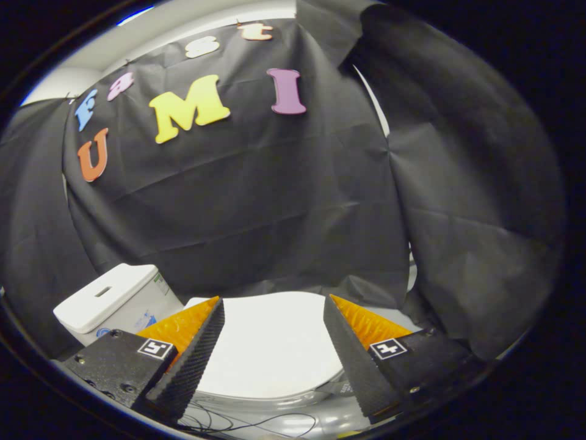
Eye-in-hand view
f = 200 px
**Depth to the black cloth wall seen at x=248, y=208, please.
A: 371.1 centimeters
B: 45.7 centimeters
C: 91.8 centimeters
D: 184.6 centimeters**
C

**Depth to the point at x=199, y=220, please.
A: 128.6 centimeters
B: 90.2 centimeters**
B

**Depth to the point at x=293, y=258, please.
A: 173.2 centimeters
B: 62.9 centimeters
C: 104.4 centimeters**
C

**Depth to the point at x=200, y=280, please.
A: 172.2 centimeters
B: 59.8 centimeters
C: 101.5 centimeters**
C

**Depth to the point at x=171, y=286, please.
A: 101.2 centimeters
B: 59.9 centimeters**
A

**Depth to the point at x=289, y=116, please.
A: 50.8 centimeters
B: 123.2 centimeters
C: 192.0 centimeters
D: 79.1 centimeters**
D

